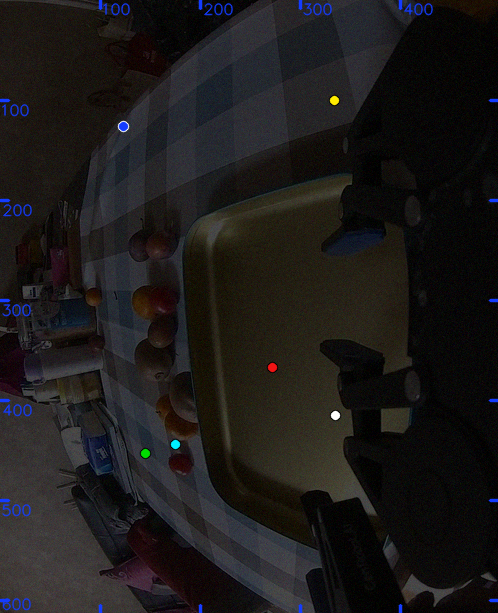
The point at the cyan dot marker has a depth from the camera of 43.2 cm.
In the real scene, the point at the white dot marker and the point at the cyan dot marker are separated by 30.9 cm, point to point.
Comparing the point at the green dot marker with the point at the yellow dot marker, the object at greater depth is the point at the green dot marker.
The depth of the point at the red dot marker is 26.5 cm.
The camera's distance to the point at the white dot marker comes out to 22.4 cm.
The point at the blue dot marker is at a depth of 45.0 cm.
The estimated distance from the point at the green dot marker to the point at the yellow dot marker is 65.4 cm.
